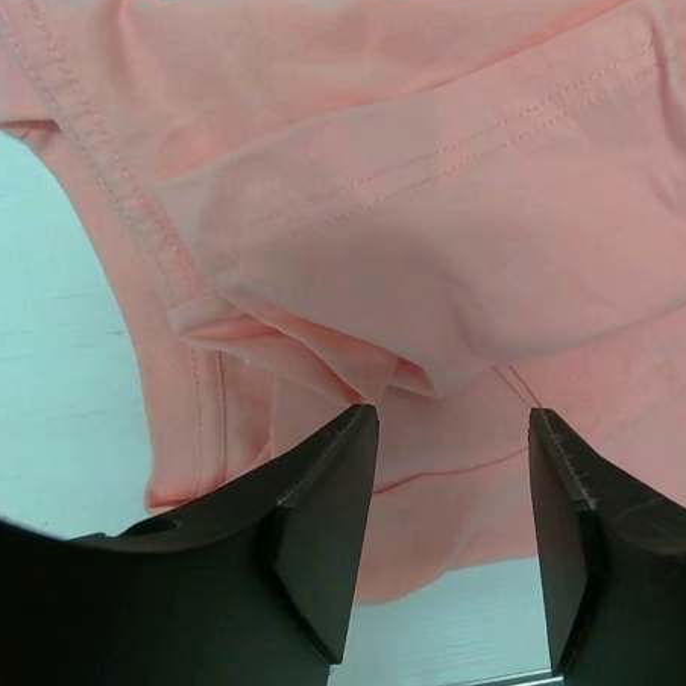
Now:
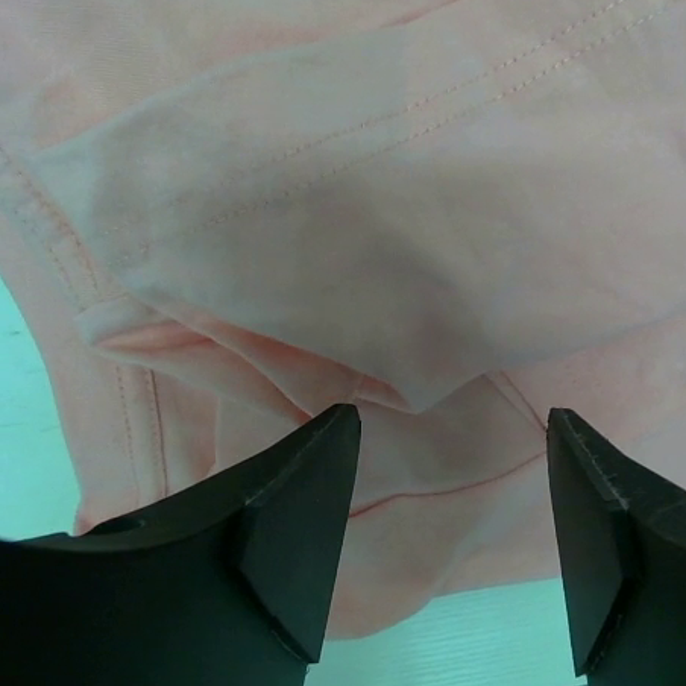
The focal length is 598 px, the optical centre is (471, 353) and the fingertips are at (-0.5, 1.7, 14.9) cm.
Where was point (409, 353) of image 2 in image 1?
[436, 345]
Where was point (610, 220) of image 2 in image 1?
[597, 241]
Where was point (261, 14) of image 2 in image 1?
[327, 81]
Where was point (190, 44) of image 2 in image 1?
[279, 103]
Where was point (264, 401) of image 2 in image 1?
[320, 381]
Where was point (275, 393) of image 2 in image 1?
[330, 375]
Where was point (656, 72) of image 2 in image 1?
[631, 126]
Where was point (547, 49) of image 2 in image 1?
[546, 107]
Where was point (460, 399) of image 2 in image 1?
[477, 386]
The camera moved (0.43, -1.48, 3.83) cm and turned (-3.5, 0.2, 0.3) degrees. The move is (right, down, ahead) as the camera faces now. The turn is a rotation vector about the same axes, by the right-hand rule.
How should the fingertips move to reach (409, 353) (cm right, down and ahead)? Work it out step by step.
Match in image 1: (436, 345)
Lens distortion: small
Without the rotation = (436, 345) rotated by (3.5, -0.2, -0.3) degrees = (434, 309)
Parallax in y = 309 - 353 = -44 px
Pixels from centre = 309 - 353 = -44 px
Depth = (focal length * move down - pixels from centre * move ahead) / parallax = (598 * (-1.48) - (-44) * 3.83) / (-44) = (-885.04 - (-168.52)) / (-44) = -716.52 / (-44) = 16.3 cm
Right of the camera = (x - centre x) * depth / focal length = (409 - 471) * 16.3 / 598 = -1.7 cm
Down from the camera = (y - centre y) * depth / focal length = (353 - 353) * 16.3 / 598 = 0.0 cm
From the fingertips = (right, down, depth) - fingertips = (-1.7, 0.0, 16.3) - (-0.5, 1.7, 14.9) = (-1.2, -1.7, 1.4) cm
If I closed now, would that point be between the fingertips? no
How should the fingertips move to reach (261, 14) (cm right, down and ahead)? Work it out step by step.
Match in image 1: (327, 81)
Lens distortion: small
Without the rotation = (327, 81) rotated by (3.5, -0.2, -0.3) degrees = (319, 36)
Parallax in x = 319 - 261 = 58 px
Pixels from centre = 319 - 471 = -152 px
Depth = (focal length * move right - pixels from centre * move ahead) / parallax = (598 * 0.43 - (-152) * 3.83) / 58 = (257.14 - (-582.16)) / 58 = 839.3 / 58 = 14.5 cm
Right of the camera = (x - centre x) * depth / focal length = (261 - 471) * 14.5 / 598 = -5.1 cm
Down from the camera = (y - centre y) * depth / focal length = (14 - 353) * 14.5 / 598 = -8.2 cm
From the fingertips = (right, down, depth) - fingertips = (-5.1, -8.2, 14.5) - (-0.5, 1.7, 14.9) = (-4.6, -9.9, -0.4) cm
If I closed now, would that point be between the fingertips? no
